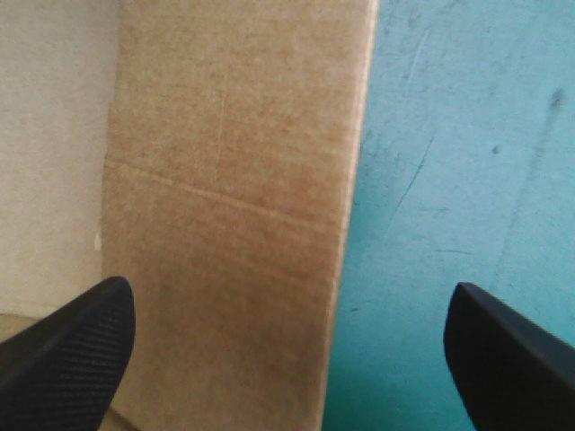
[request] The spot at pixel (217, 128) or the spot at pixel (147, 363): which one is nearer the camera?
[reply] spot at pixel (217, 128)
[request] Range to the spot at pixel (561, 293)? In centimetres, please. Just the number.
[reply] 22.9
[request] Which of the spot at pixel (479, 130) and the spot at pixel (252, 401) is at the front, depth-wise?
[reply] spot at pixel (252, 401)
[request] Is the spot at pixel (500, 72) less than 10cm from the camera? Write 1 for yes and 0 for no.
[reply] 0
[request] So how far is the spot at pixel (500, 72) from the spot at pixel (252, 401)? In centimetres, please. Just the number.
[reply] 18.8
